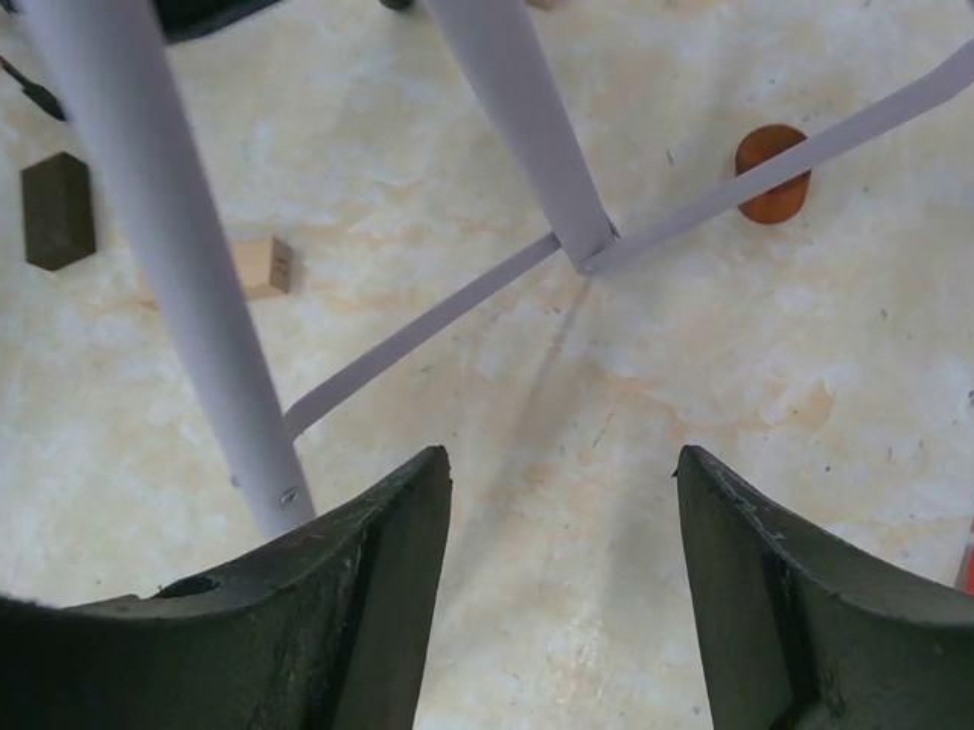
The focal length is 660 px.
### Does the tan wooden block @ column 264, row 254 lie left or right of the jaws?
Easy: left.

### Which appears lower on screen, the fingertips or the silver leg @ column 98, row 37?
In the picture, the fingertips appear lower than the silver leg @ column 98, row 37.

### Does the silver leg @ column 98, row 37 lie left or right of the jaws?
Easy: left.

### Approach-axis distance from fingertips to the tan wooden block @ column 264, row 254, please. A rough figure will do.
16cm from the fingertips.

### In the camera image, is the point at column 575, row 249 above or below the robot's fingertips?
The point at column 575, row 249 appears above the robot's fingertips in the camera image.

